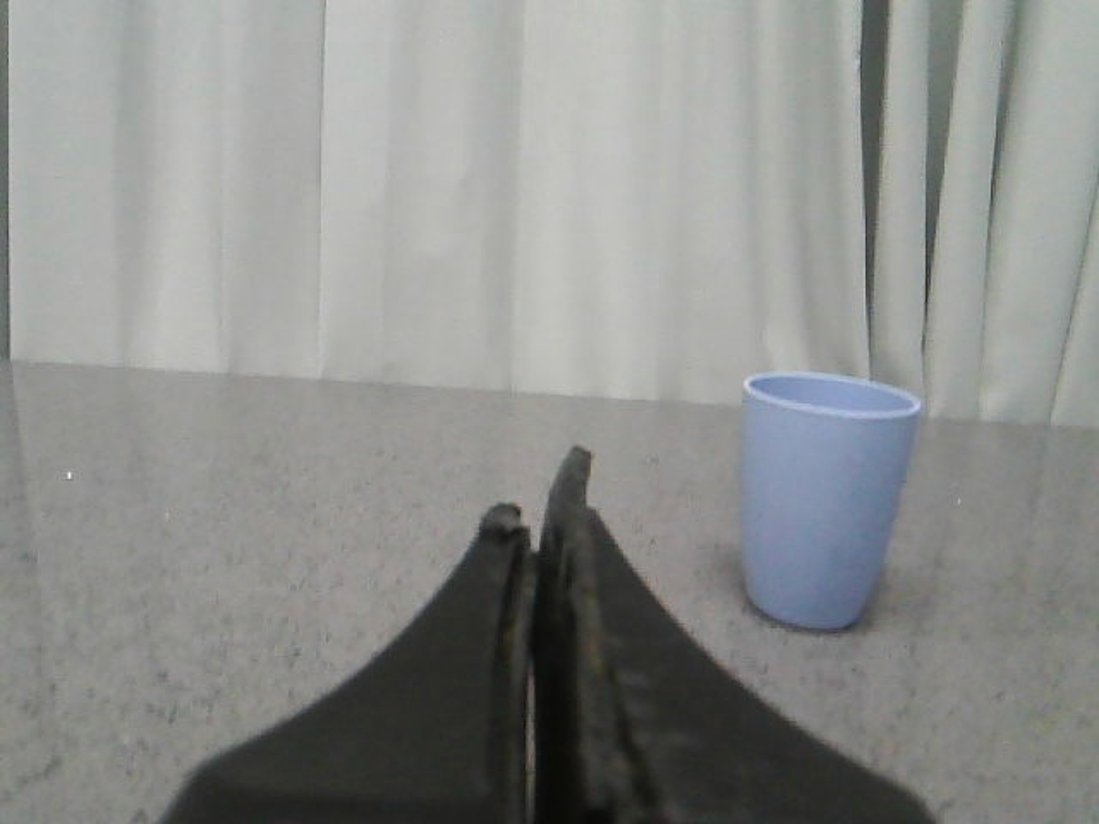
How far off is the blue cup from whoever took this picture? (in m) Roughly is fine.
0.36

Give me the width of the blue cup, please. (in m) Roughly is fine.
0.07

Quick question, how long is the blue cup? (in m) Roughly is fine.
0.12

